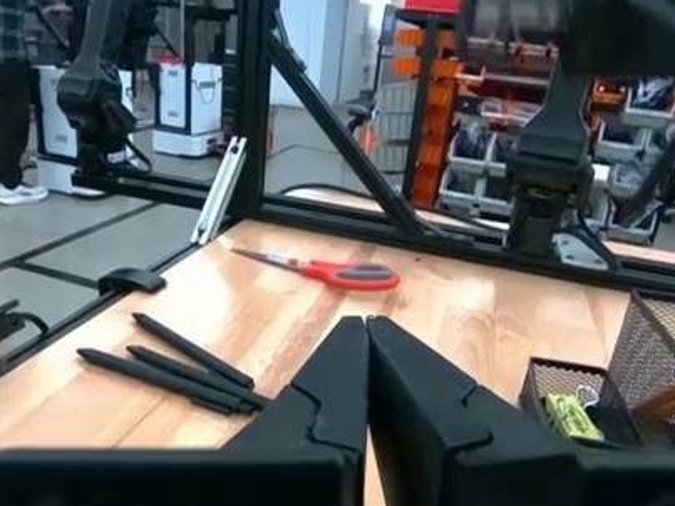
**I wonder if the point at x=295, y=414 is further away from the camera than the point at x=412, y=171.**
Nope

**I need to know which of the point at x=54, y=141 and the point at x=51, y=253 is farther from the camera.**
The point at x=54, y=141 is further.

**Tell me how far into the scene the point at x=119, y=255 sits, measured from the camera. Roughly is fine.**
Somewhere near 9 ft.

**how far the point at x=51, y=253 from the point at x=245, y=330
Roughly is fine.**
It's about 8 ft.

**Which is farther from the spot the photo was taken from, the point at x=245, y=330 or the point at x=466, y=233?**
The farther one is the point at x=466, y=233.

